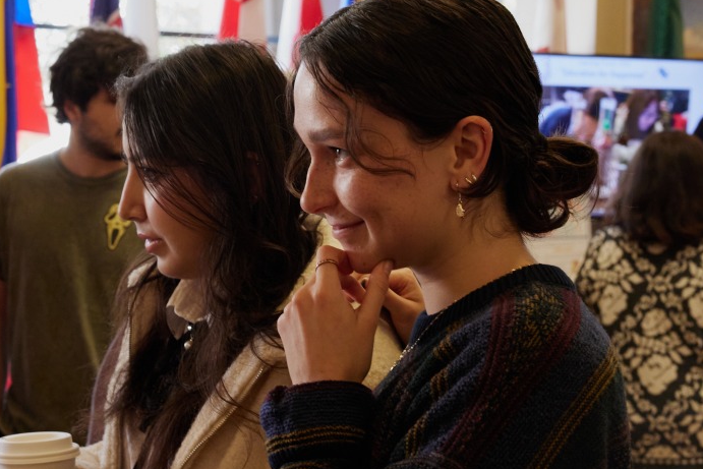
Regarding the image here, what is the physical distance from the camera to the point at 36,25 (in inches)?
147

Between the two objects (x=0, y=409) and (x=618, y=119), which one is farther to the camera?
(x=618, y=119)

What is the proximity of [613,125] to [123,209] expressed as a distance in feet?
10.4

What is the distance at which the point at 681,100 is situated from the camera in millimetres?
4377

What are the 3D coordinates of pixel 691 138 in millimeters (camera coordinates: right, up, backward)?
(1107, 311, -3113)

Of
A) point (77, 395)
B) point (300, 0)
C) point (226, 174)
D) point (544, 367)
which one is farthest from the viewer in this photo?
point (300, 0)

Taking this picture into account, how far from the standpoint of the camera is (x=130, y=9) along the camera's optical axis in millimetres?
3677

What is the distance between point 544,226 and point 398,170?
198mm

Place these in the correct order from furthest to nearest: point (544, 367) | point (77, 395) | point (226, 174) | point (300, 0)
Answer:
point (300, 0)
point (77, 395)
point (226, 174)
point (544, 367)

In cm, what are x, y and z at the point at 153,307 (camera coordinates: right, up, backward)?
(-33, -12, -155)

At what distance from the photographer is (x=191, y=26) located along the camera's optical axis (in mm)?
4076

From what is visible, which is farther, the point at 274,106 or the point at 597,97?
the point at 597,97

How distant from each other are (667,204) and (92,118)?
1.78 m

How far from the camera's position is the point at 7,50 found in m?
3.41

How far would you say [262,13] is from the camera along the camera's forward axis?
3809 mm

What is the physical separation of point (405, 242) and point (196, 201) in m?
0.42

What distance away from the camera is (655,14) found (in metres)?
4.75

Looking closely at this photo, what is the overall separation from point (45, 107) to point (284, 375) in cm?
257

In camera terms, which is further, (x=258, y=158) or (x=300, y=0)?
(x=300, y=0)

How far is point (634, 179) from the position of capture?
10.2 ft

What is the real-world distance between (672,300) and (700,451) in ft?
1.74

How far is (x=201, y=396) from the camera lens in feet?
4.28

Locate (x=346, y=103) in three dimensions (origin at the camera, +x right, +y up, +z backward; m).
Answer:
(-0.01, 0.13, -0.94)
